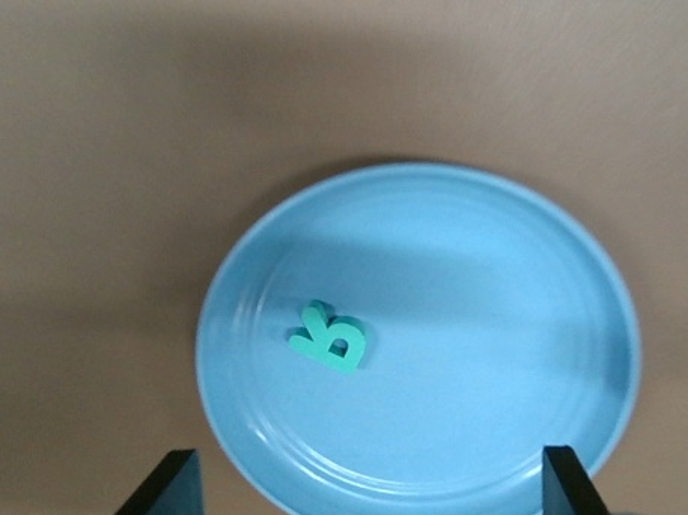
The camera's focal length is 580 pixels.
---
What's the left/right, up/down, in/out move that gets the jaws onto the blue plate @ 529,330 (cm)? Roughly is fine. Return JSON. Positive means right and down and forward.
{"right_cm": 7, "down_cm": -1, "forward_cm": 11}

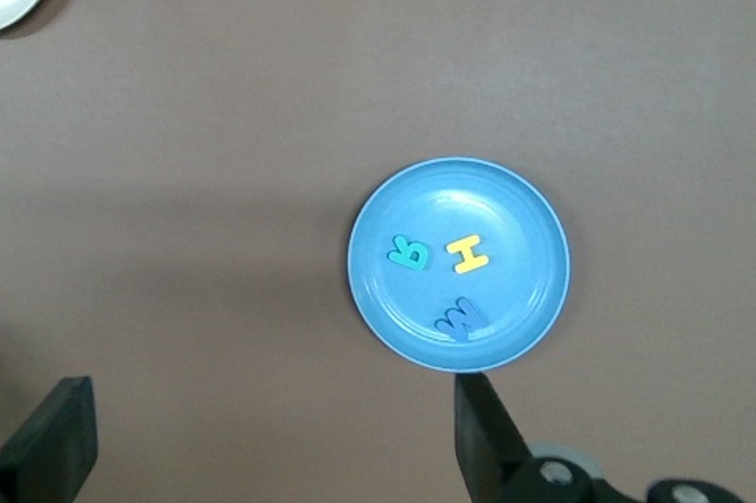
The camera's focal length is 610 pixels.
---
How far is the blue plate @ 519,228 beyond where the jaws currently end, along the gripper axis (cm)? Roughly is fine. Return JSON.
{"answer_cm": 39}

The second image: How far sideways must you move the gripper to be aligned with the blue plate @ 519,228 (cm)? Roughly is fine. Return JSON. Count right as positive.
{"right_cm": 20}

